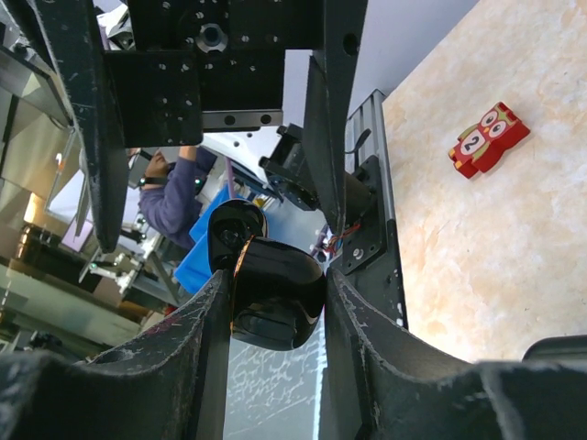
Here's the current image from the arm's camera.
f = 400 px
Find which of the spot at pixel 5,238 and the spot at pixel 575,262 lies farther from the camera. -> spot at pixel 5,238
Find the depth of the spot at pixel 537,274. Report lengths in cm. Number only. -> 28.5
The spot at pixel 14,145 is less than 930 centimeters from camera, true? Write 1 for yes and 0 for no. -> 1
100 centimeters: is the spot at pixel 414,75 farther than that from the camera? Write 1 for yes and 0 for no. -> 0
Looking at this photo, what's the depth of the spot at pixel 393,53 in cm? Number only. -> 69.5
the depth at the spot at pixel 476,41 in cm? Number only. -> 52.4
Tell me the distance between the spot at pixel 537,274 and the spot at pixel 5,238. Report lengths in cm. Number only. -> 532.4
For the log: distance between the spot at pixel 414,75 and the spot at pixel 14,145 in cm? Number only. -> 466.7
